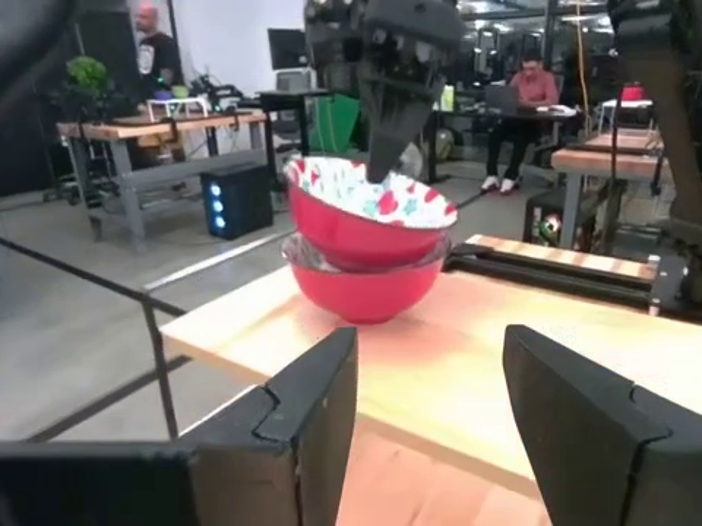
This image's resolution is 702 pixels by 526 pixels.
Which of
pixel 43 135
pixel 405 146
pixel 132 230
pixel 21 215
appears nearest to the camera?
pixel 405 146

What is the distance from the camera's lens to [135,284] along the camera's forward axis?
3010 millimetres

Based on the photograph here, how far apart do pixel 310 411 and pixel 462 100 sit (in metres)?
5.052

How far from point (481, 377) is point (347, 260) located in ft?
0.357

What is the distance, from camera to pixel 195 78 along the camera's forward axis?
4.434 m

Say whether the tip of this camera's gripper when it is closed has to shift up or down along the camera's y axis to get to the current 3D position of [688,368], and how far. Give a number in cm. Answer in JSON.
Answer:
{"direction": "down", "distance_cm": 4.5}

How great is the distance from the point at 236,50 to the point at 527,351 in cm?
484.4

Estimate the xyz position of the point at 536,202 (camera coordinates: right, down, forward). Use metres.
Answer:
(1.075, -0.352, 2.667)

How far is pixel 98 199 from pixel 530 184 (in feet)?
12.400

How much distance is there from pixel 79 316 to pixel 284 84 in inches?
102.53

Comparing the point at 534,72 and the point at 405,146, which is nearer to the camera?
the point at 405,146

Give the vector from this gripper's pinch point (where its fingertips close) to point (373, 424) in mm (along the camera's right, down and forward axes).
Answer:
(-7, 66, 143)

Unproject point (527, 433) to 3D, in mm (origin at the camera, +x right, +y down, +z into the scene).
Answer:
(35, 33, 90)

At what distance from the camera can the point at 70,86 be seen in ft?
11.747

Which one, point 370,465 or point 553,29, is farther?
point 553,29

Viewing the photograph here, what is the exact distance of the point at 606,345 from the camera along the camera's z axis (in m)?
0.303

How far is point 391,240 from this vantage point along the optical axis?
28.3cm

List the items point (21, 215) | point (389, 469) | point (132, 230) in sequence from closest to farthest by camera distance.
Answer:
point (389, 469) < point (132, 230) < point (21, 215)

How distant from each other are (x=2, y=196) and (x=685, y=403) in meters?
5.048

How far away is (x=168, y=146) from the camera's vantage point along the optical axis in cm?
392.3

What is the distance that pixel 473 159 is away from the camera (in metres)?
5.116

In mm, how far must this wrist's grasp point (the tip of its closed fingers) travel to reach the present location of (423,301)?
273

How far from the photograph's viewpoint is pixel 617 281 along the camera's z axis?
683 mm

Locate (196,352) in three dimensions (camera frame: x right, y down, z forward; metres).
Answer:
(-0.102, 0.060, 0.326)

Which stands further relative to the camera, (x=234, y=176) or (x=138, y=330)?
(x=234, y=176)

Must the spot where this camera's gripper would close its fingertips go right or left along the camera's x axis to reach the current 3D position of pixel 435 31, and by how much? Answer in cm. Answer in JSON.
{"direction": "right", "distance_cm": 3.3}

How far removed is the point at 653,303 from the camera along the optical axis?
0.602m
